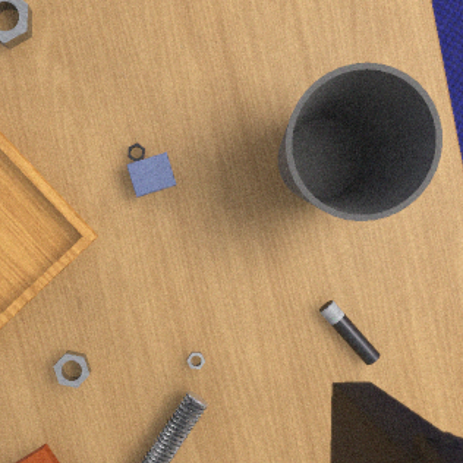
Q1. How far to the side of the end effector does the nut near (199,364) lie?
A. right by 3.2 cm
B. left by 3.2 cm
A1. A

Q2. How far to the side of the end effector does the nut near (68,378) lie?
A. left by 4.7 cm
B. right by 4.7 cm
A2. A

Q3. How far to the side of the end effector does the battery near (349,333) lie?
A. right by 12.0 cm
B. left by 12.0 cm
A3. A

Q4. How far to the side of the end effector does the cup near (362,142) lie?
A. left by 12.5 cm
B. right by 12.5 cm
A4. B

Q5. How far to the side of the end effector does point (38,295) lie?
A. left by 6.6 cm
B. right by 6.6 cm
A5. A

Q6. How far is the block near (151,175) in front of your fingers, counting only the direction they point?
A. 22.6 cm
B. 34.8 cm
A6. A

